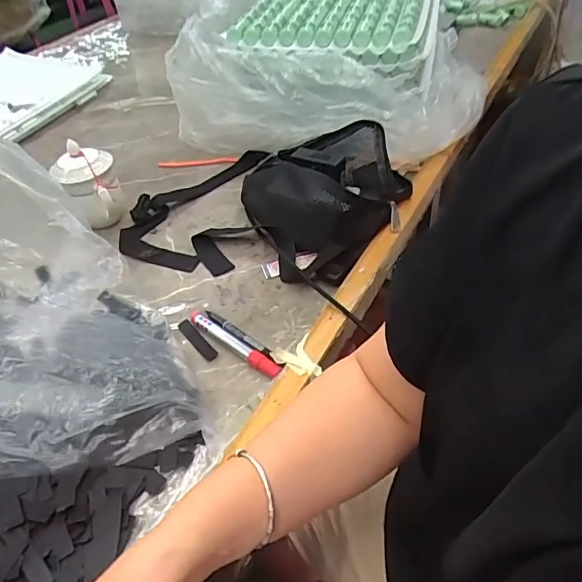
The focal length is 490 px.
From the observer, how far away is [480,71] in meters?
1.028

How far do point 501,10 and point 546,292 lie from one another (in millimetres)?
1369

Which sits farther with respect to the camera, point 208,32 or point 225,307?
point 208,32

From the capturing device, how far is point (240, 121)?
0.763 metres

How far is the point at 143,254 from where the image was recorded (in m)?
0.687

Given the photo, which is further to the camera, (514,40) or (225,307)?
(514,40)

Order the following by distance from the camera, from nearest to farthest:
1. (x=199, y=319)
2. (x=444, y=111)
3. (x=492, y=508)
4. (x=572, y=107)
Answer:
(x=572, y=107), (x=492, y=508), (x=199, y=319), (x=444, y=111)

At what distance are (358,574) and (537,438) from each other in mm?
377

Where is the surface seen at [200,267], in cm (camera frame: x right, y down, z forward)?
(-12.2, -3.2, 65.9)

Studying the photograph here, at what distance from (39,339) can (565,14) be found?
181.4 cm

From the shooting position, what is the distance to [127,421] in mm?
448

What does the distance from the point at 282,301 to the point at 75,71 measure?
3.131ft

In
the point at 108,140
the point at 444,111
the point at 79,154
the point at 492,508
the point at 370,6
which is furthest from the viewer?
the point at 108,140

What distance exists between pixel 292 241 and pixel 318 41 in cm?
33.4

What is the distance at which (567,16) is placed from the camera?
1584 millimetres

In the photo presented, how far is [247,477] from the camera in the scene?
33.1 centimetres

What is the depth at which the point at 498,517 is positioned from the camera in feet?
0.799

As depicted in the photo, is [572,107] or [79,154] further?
[79,154]

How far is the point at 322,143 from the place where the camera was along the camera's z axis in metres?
0.735

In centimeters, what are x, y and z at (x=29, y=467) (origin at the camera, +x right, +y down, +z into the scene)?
(-22.3, 15.0, 41.6)

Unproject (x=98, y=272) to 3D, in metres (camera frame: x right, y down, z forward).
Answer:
(-0.238, -0.022, 0.602)

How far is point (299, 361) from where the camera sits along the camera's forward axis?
504mm

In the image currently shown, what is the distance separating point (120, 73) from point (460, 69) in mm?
811
